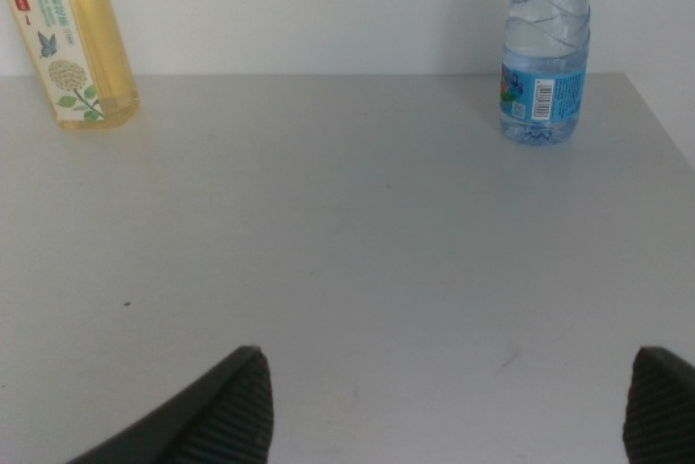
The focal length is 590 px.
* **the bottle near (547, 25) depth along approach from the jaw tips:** 0.35 m
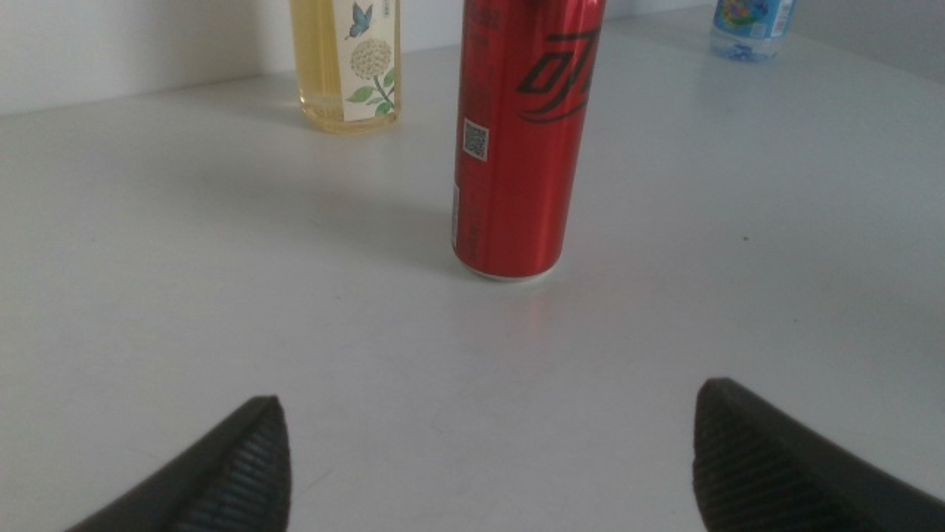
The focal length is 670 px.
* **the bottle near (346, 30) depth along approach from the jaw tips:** 0.33 m
